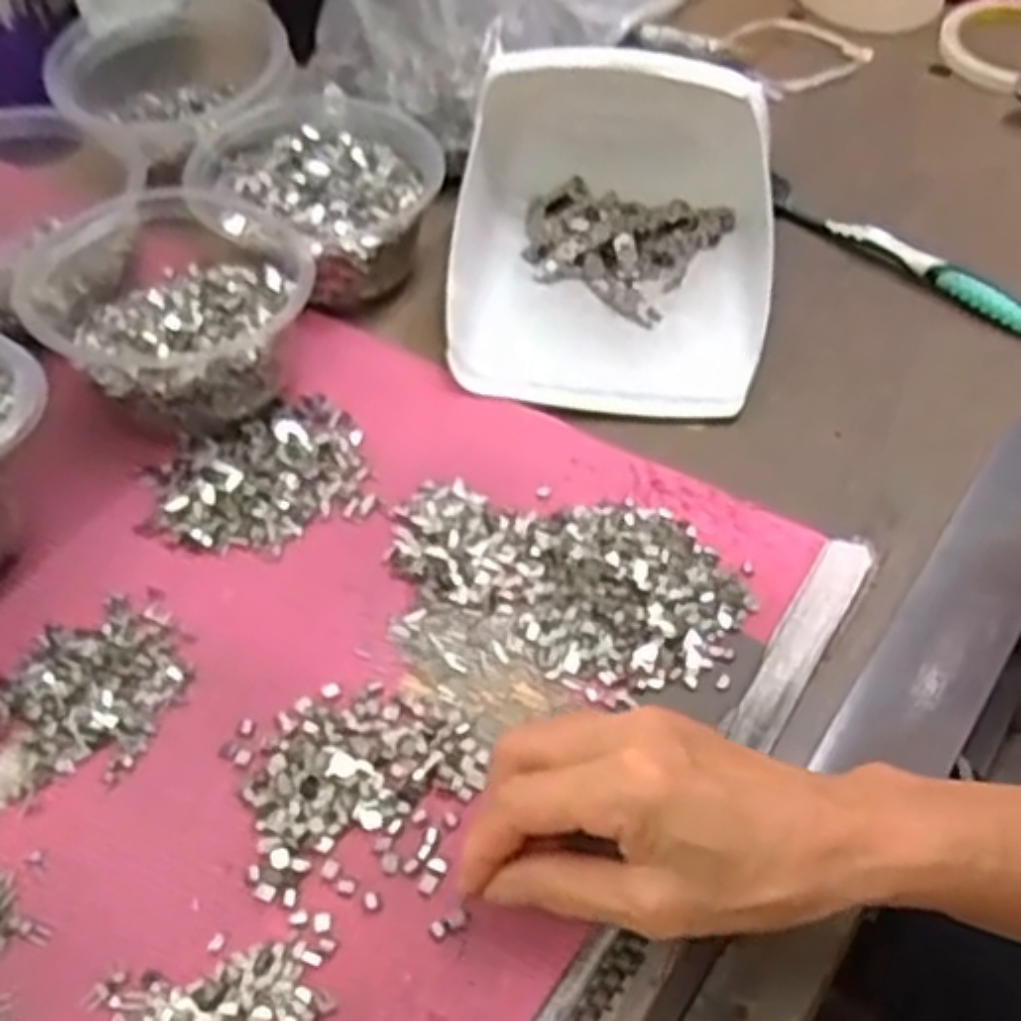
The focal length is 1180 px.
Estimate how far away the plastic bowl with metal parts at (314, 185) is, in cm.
58.9
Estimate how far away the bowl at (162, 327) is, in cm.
52.7
